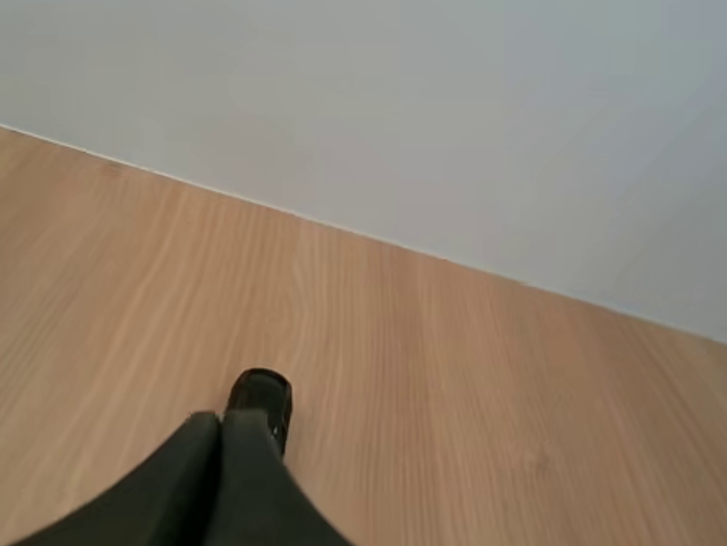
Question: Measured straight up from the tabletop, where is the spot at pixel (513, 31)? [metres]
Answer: Approximately 0.159 meters.

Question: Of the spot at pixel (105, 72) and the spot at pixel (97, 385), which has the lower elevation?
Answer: The spot at pixel (97, 385).

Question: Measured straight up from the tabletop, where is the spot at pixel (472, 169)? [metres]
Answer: Approximately 0.072 meters.

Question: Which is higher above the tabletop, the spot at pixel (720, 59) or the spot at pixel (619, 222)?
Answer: The spot at pixel (720, 59).

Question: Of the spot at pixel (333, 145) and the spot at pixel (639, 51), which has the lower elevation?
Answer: The spot at pixel (333, 145).

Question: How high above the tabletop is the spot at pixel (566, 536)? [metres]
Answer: Approximately 0.000 meters.

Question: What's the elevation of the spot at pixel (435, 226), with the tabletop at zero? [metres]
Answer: Approximately 0.024 meters.

